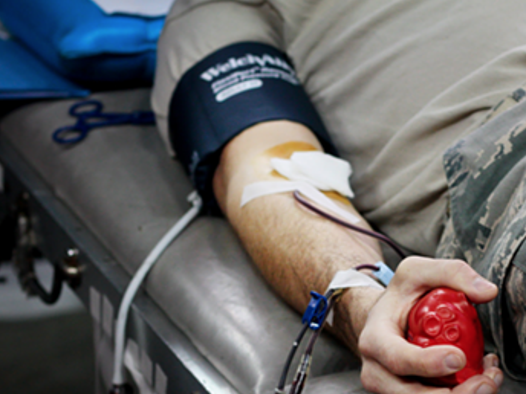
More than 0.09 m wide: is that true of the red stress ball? No
